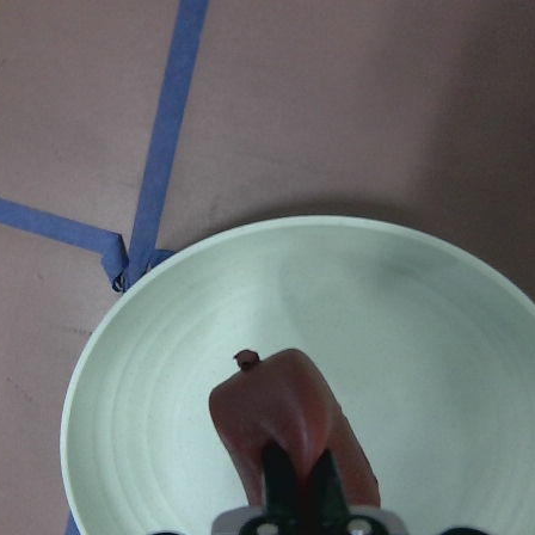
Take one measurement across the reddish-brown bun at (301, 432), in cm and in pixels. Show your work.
Actual size ≈ 3.5 cm
Edges: (233, 463), (343, 414)
Apparent size = √((343 - 233)² + (463 - 414)²) = 120 px
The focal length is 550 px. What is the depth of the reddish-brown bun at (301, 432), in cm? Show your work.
Depth = focal length × actual size / apparent size = 550 × 3.5 / 120 = 16.0 cm
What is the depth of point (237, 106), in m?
0.20
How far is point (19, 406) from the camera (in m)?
0.24
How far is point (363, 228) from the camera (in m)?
0.18
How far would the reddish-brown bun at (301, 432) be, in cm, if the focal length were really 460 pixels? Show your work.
Depth = focal length × actual size / apparent size = 460 × 3.5 / 120 = 13.4 cm
